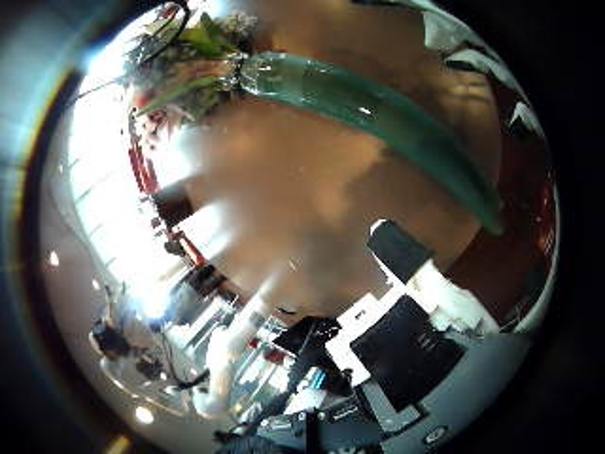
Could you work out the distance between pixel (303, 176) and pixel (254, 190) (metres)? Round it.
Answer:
~0.08m
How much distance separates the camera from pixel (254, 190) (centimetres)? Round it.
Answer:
~19cm
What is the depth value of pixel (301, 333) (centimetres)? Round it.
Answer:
~47cm
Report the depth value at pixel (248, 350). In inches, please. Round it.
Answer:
~105in
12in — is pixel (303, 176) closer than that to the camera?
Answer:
yes
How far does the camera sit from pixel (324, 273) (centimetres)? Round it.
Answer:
~22cm
